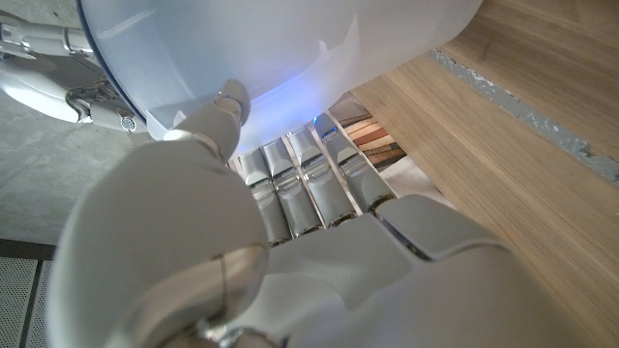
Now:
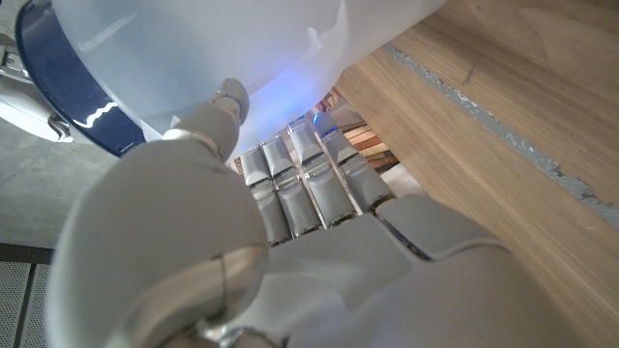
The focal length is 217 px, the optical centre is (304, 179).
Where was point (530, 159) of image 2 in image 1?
[554, 139]
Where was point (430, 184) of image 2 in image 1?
[439, 175]
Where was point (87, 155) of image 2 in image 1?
[91, 151]
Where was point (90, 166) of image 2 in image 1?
[94, 163]
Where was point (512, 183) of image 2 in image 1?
[531, 168]
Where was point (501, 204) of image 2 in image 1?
[518, 192]
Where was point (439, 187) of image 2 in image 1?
[449, 178]
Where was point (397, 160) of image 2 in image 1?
[404, 153]
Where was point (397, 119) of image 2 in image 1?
[405, 108]
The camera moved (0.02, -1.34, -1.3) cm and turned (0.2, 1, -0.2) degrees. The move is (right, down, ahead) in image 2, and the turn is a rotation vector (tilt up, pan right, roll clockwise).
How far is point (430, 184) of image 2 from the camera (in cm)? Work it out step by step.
Match in image 1: (439, 175)
Lens distortion: small
Without the rotation = (439, 175) rotated by (-0.2, -1, 0.2) degrees = (434, 176)
Disparity in y = 176 - 184 = -8 px, too small to triangulate
Depth ≈ 43.7 cm
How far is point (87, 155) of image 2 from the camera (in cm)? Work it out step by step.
Match in image 1: (91, 151)
Lens distortion: small
Without the rotation = (91, 151) rotated by (-0.2, -1, 0.2) degrees = (84, 151)
Disparity in y = 151 - 155 = -4 px, too small to triangulate
Depth ≈ 88.1 cm
